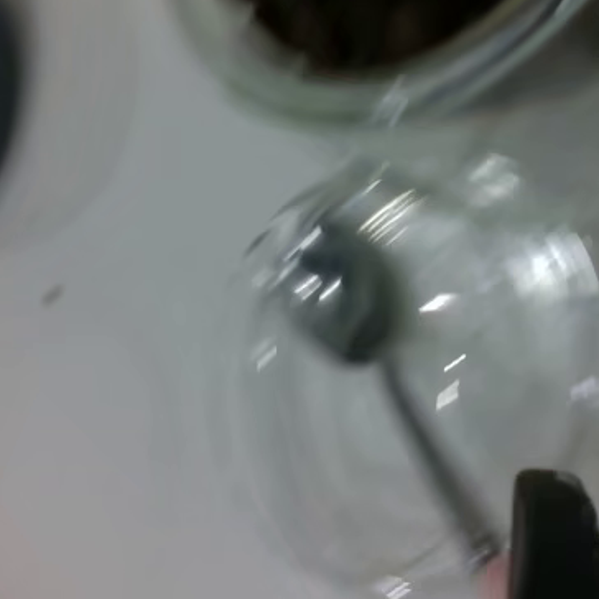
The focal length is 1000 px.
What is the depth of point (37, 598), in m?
0.28
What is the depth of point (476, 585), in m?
0.20
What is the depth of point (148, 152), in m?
0.27
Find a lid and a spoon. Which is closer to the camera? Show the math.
Lid: at (504, 348), depth ≈ 19.5 cm
Spoon: at (339, 292), depth ≈ 22.2 cm
Depths: 19.5 < 22.2
Closer to the camera: lid
